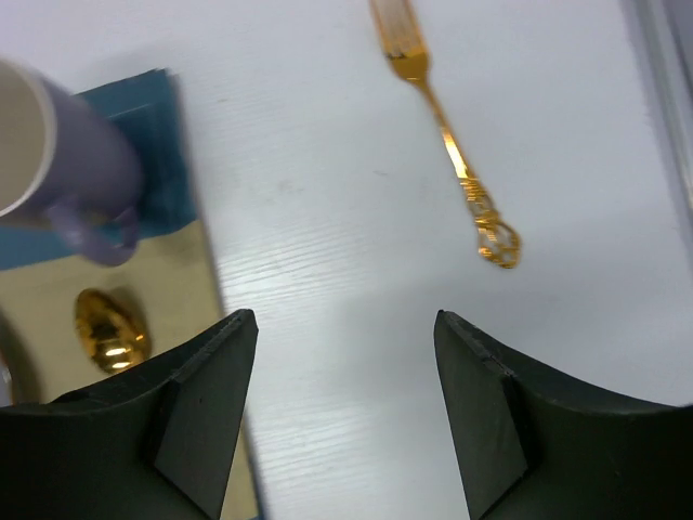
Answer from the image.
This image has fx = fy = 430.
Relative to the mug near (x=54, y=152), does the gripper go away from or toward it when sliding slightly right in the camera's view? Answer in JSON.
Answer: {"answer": "away from"}
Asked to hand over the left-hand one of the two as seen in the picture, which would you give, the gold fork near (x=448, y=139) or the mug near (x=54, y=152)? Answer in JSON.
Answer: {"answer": "the mug"}
